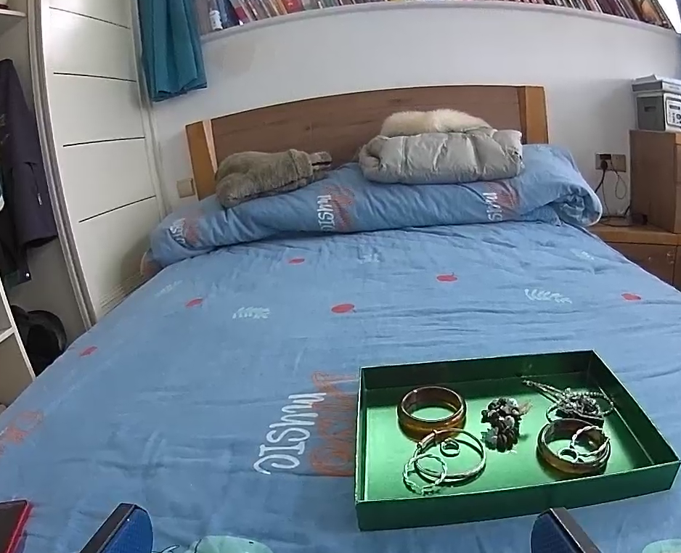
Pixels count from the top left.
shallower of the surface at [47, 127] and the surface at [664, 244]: the surface at [47, 127]
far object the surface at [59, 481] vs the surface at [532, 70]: the surface at [532, 70]
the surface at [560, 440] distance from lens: 0.4 meters
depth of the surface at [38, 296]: 1.4 meters
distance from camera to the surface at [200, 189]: 2.0 meters
